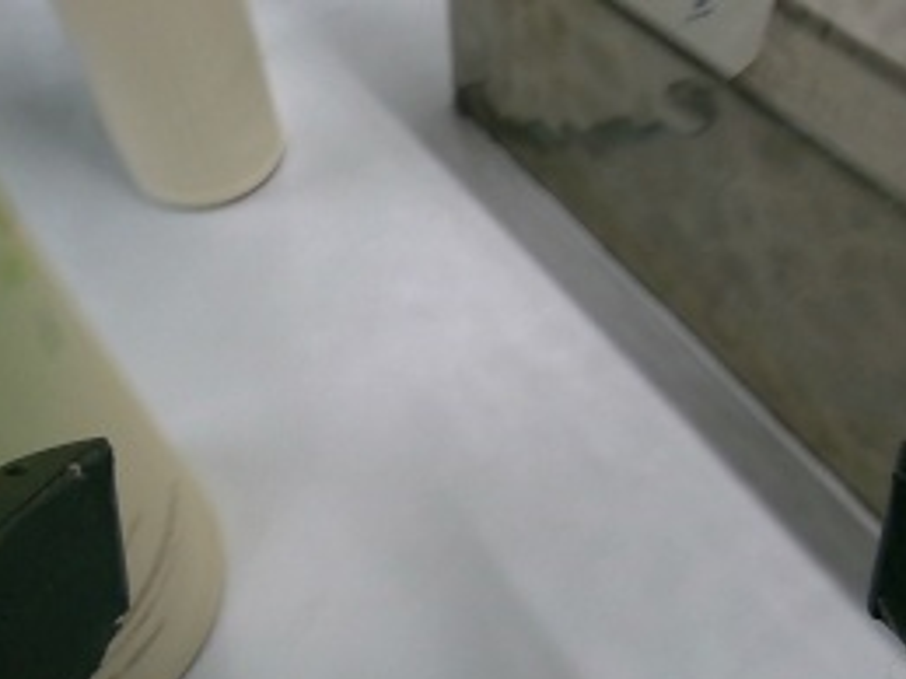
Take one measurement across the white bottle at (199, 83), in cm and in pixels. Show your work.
Physical size ≈ 5.1 cm
Edge pixels: (103, 112), (261, 66)
Apparent size = √((261 - 103)² + (112 - 66)²) = 165 px
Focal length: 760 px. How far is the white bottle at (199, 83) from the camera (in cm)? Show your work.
Distance = focal length × physical size / apparent size = 760 × 5.1 / 165 = 23.5 cm
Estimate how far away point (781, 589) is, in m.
0.181
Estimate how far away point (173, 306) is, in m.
0.240
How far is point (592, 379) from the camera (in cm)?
21.6
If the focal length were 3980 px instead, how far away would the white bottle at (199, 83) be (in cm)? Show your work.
Distance = focal length × physical size / apparent size = 3980 × 5.1 / 165 = 123.0 cm
